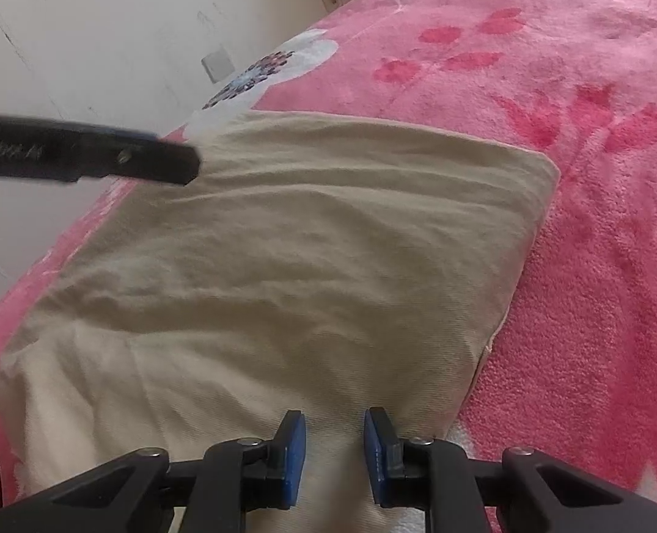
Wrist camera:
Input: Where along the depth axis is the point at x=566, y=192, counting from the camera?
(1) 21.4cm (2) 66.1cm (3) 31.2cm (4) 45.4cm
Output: 1
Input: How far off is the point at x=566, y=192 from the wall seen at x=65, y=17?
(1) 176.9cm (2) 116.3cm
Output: 2
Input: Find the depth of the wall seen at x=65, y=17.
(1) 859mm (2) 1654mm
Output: 1
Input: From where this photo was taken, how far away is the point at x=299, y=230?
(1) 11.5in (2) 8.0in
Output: 2
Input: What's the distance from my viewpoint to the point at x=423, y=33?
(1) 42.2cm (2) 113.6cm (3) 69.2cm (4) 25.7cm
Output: 1
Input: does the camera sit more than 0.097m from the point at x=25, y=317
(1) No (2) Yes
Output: 2
